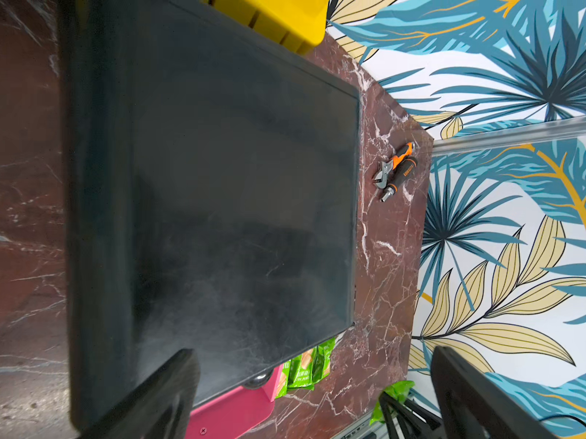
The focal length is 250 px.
I need to know which is nearer the camera, the black cabinet at x=230, y=189 or the spot at x=423, y=391.
The black cabinet at x=230, y=189.

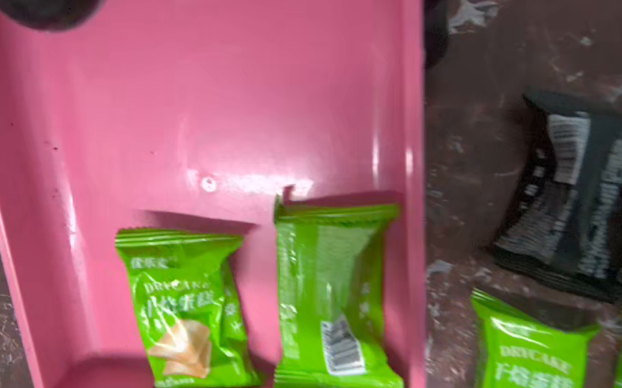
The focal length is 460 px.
I need to know which is nearer the camera, the pink drawer at x=159, y=108 or the spot at x=3, y=343.
The pink drawer at x=159, y=108.

